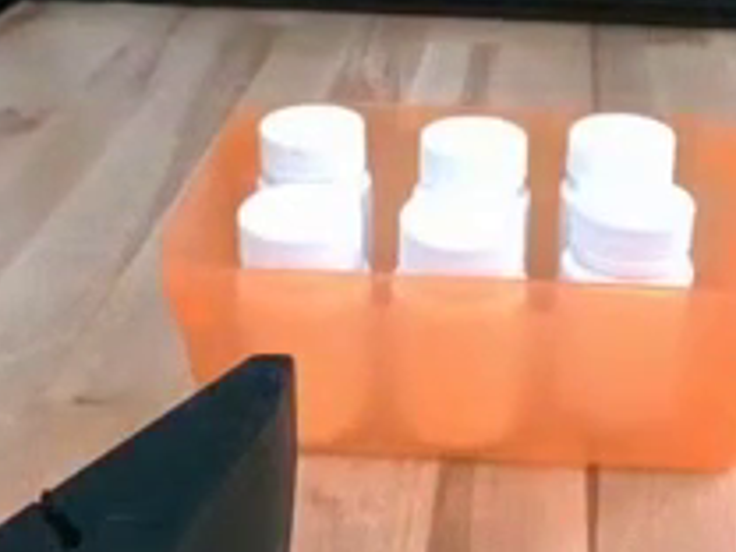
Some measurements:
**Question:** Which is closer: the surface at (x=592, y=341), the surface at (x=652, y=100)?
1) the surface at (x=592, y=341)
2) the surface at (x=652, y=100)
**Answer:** 1) the surface at (x=592, y=341)

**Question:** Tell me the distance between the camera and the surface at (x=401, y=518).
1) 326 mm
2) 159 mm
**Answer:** 1) 326 mm

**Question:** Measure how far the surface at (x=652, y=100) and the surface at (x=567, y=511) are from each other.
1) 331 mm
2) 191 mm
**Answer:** 1) 331 mm

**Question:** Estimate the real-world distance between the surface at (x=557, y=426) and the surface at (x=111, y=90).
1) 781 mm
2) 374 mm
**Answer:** 2) 374 mm

